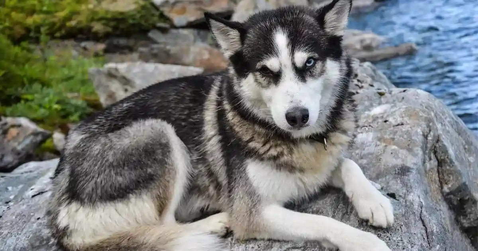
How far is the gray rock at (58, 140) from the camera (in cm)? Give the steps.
Edge pixels: (59, 130), (57, 150)
Real span ≈ 23.9 cm
Apparent span = √((59 - 57)² + (150 - 130)²) = 20 px
Focal length ≈ 380 px
Distance from the camera = focal length · real span / apparent span = 380 · 23.9 / 20 = 454.1 cm
